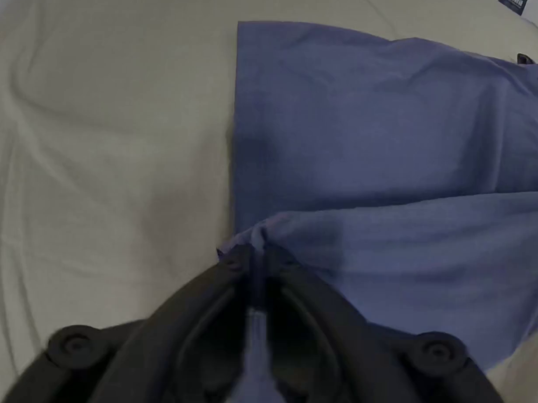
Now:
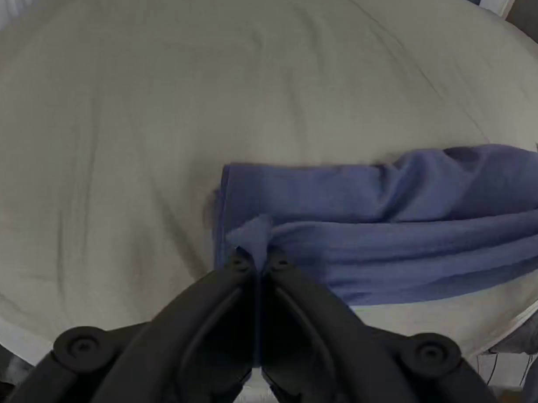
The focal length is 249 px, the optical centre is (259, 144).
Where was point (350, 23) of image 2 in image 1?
[394, 94]
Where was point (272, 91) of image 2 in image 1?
hidden
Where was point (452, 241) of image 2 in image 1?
moved
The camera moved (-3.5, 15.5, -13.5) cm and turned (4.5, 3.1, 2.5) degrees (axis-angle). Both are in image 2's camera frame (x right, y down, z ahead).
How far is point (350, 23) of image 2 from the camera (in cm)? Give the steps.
Match in image 1: (394, 94)
Lens distortion: too large to triangulate
Depth by eye ~ 34.1 cm
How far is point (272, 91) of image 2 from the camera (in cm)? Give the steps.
Match in image 1: hidden, so can't triangulate
Depth by eye ~ 23.5 cm
